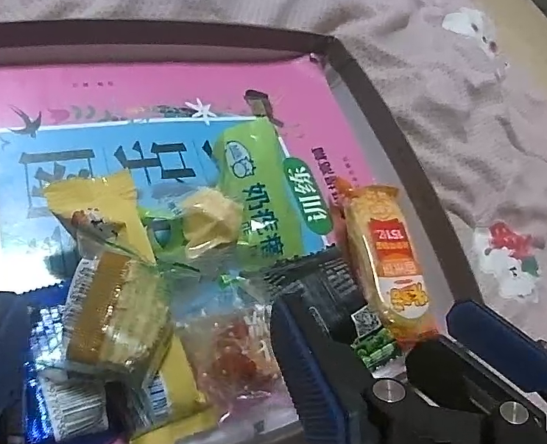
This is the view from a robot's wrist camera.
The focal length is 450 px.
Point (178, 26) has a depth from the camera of 25.3 centimetres.
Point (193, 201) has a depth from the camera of 19.1 centimetres.
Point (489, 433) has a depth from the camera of 7.8 centimetres.
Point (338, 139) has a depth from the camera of 29.6 centimetres.
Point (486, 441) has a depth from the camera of 7.7 centimetres.
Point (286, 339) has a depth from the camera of 11.3 centimetres.
